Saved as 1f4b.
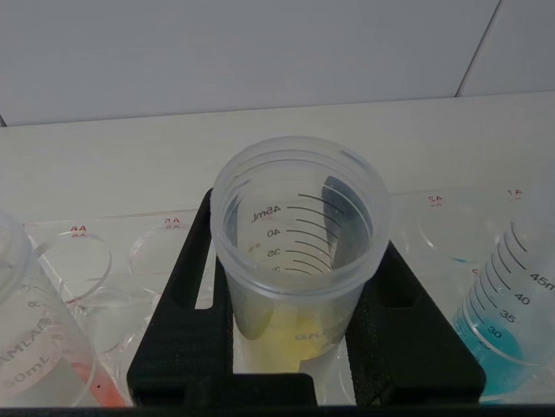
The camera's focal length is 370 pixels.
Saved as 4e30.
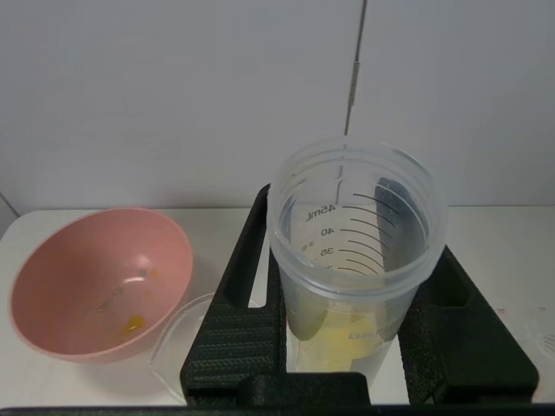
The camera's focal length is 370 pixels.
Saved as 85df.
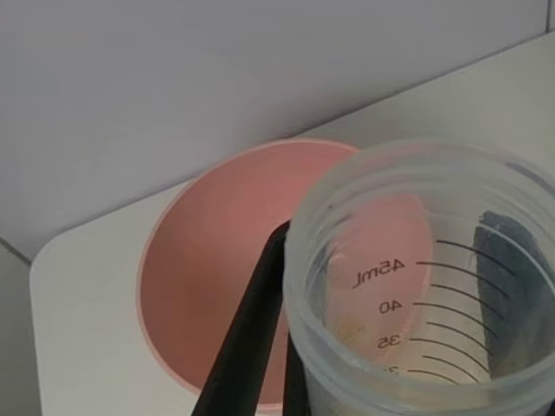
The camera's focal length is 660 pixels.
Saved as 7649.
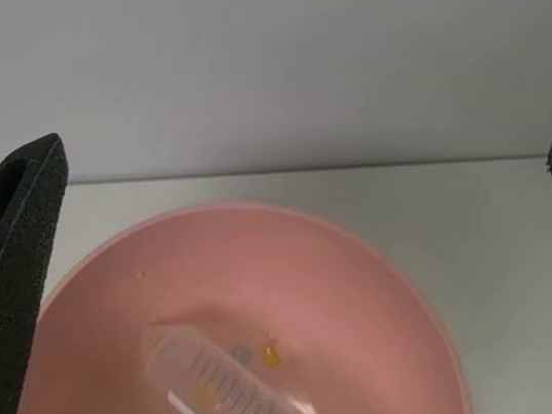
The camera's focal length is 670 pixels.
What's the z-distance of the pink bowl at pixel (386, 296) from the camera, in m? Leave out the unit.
0.242
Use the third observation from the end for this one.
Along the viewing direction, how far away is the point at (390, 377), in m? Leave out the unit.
0.341
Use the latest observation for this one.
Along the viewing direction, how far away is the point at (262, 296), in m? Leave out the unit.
0.278
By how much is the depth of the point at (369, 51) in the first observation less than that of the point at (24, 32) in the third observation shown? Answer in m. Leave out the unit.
0.052
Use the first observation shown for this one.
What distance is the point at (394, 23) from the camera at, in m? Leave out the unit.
0.282
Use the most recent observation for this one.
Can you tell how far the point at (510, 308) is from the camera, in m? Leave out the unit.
0.318
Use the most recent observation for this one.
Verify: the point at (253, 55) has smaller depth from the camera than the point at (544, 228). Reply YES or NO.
YES
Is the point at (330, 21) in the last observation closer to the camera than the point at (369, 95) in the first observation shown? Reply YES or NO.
YES
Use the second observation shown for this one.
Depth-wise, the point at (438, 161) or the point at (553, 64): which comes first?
point at (553, 64)
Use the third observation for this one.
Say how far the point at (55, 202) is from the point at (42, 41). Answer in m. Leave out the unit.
0.128
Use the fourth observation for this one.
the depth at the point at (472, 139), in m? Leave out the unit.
0.349
